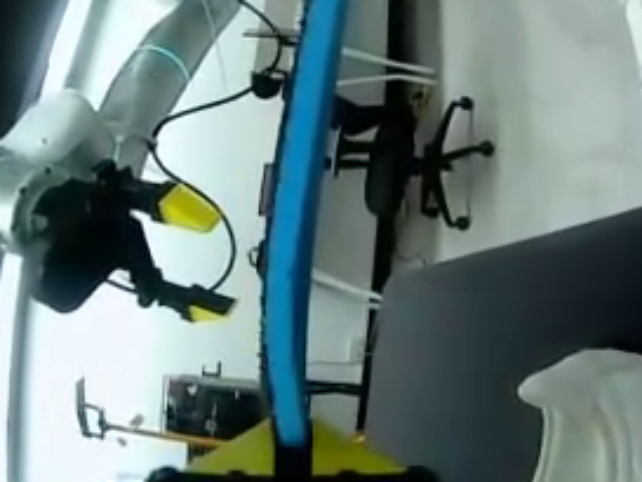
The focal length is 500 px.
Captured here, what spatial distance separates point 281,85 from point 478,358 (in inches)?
83.44

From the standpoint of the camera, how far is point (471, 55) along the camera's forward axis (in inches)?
98.13

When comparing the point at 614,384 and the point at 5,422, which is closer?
the point at 614,384

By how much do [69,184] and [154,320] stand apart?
3.07 metres

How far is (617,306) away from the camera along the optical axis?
33.3 cm

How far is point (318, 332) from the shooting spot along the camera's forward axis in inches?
136.89

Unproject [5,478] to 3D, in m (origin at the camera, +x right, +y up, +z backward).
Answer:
(-2.322, -1.784, -2.840)

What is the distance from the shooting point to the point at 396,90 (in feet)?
11.12

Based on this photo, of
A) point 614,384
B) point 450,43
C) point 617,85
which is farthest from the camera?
point 450,43

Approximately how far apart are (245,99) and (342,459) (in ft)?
12.00

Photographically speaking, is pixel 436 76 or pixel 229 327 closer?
pixel 436 76

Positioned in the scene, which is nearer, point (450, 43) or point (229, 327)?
point (450, 43)

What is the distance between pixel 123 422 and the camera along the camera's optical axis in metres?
2.54

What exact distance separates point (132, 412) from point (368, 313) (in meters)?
1.82

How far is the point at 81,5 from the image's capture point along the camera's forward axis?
3.19 meters

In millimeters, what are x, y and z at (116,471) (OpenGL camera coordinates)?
(-1442, -1657, -3061)

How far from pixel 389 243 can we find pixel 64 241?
328.8 cm

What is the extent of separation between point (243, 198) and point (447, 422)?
300.1cm

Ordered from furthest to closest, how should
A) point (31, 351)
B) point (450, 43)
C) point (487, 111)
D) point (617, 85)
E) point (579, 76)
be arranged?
1. point (31, 351)
2. point (450, 43)
3. point (487, 111)
4. point (579, 76)
5. point (617, 85)

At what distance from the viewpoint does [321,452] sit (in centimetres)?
9.4

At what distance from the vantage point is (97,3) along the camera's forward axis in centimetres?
339.1

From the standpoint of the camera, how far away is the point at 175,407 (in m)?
2.89

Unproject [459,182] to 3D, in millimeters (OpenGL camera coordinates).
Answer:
(729, 308, -2521)
